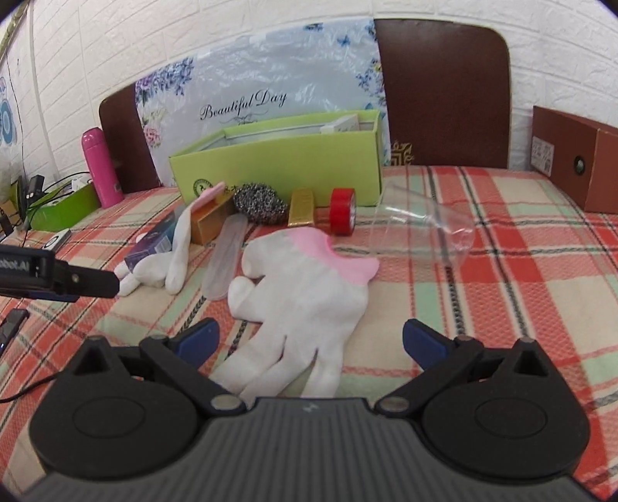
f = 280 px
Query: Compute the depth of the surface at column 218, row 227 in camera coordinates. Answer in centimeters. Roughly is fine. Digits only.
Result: 33
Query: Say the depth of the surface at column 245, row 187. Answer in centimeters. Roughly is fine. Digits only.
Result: 33
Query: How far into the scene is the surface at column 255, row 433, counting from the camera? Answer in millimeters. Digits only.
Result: 46
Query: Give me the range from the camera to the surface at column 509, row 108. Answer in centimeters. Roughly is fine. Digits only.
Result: 33
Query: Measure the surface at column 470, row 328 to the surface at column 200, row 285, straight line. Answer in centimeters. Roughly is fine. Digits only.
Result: 23
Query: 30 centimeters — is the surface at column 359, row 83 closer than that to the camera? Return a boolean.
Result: false
